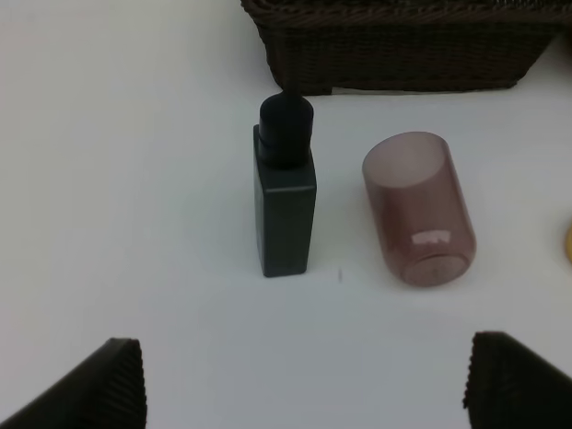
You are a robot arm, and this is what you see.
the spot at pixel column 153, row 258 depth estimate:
0.424 m
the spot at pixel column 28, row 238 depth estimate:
0.432 m
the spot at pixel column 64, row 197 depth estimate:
0.458 m
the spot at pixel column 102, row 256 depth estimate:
0.424 m
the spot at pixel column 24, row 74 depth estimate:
0.547 m
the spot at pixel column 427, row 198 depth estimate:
0.391 m
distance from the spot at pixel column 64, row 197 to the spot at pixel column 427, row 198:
0.286 m
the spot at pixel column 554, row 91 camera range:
0.550 m
